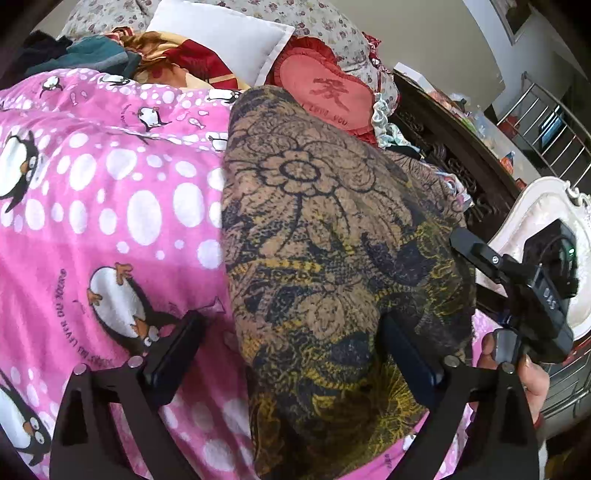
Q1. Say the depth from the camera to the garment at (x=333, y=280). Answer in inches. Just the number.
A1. 3.5

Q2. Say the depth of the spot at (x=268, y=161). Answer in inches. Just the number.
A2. 4.1

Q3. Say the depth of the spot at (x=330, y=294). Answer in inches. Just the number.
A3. 3.4

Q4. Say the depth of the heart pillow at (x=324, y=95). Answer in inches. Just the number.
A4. 20.9

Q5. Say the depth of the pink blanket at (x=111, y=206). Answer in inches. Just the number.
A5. 3.2

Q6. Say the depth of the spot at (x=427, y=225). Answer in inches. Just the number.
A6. 5.2

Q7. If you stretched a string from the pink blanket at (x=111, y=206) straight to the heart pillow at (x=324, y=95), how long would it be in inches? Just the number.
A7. 25.0

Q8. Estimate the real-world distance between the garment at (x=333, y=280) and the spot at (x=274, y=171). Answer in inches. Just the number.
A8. 2.2

